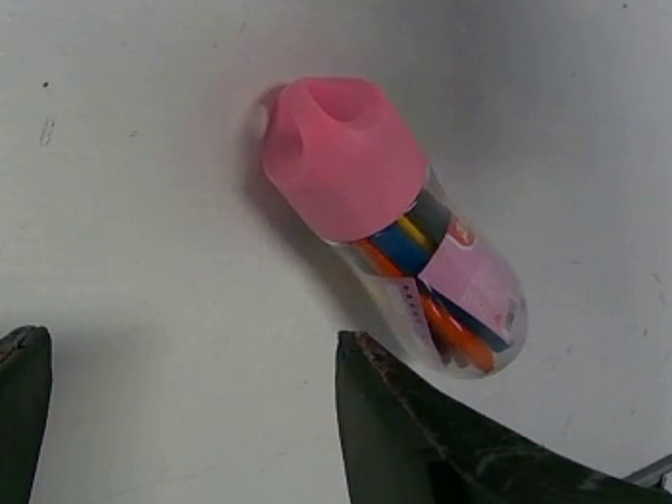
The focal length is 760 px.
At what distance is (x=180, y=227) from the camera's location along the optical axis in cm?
22.0

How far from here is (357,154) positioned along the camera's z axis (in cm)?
21.4

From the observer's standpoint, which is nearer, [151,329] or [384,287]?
[151,329]

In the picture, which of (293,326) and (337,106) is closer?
(337,106)

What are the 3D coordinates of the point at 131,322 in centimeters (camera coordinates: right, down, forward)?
(-5.9, 2.0, 21.4)

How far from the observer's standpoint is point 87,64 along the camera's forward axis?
0.187 metres

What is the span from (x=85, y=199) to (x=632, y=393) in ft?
1.400

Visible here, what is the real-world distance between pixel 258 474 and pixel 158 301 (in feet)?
0.282

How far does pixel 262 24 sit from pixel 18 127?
84 mm

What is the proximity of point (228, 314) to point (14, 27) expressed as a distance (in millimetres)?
111

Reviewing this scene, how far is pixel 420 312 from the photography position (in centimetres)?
26.2

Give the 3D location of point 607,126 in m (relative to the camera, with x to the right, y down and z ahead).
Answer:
(0.135, -0.064, 0.407)

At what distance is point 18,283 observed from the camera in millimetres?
185

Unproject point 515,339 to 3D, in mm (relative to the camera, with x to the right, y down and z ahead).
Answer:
(64, 32, 289)

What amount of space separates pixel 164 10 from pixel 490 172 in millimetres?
177

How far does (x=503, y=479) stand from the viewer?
7.9 cm

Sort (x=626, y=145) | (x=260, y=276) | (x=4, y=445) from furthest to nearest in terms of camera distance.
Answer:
(x=626, y=145) → (x=260, y=276) → (x=4, y=445)

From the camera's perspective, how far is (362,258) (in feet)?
0.807

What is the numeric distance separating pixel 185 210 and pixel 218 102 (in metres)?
0.033

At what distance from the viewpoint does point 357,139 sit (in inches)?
8.40

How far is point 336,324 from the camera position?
0.929 feet

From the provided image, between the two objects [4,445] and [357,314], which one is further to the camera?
[357,314]

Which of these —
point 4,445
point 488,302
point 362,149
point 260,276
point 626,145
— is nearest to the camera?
point 4,445
